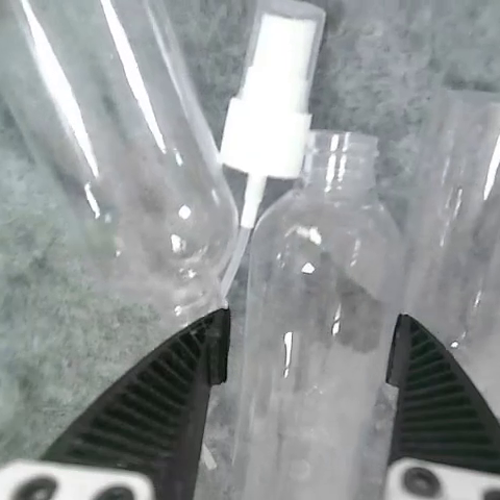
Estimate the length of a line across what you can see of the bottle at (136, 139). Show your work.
Real size ~ 4.8 cm
Endpoints: (53, 170), (202, 116)
Size in the image = sqrt((202 - 53)**2 + (170 - 116)**2) = 158 px
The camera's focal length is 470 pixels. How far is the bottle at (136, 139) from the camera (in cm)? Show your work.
Distance = focal length * real size / size in the image = 470 * 4.8 / 158 = 14.3 cm
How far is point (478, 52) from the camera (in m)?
0.141
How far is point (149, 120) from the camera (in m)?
0.141
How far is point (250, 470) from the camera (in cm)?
18.3
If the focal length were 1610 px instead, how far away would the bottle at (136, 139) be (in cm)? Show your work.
Distance = focal length * real size / size in the image = 1610 * 4.8 / 158 = 48.9 cm
